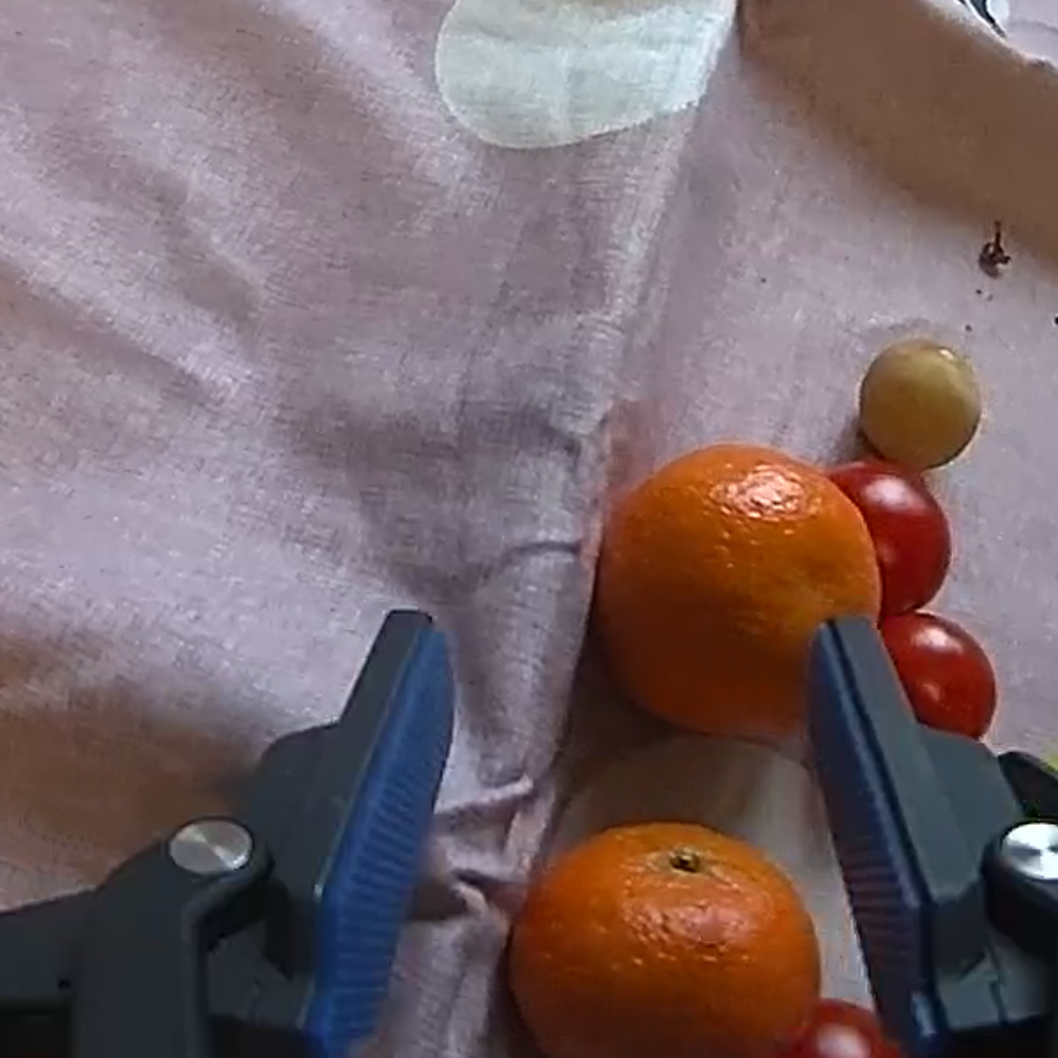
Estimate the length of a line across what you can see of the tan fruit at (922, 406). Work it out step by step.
Physical size ≈ 2.6 cm
Edge pixels: (858, 406), (981, 406)
Size in pixels = 981 − 858 = 123 px
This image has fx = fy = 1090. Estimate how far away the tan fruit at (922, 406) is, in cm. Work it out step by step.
Distance = focal length × physical size ÷ size in pixels = 1090 × 2.6 ÷ 123 = 23.0 cm
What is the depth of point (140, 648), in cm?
13.2
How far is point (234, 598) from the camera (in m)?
0.15
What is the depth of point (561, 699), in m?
0.15
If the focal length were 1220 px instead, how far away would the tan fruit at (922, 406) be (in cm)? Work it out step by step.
Distance = focal length × physical size ÷ size in pixels = 1220 × 2.6 ÷ 123 = 25.8 cm
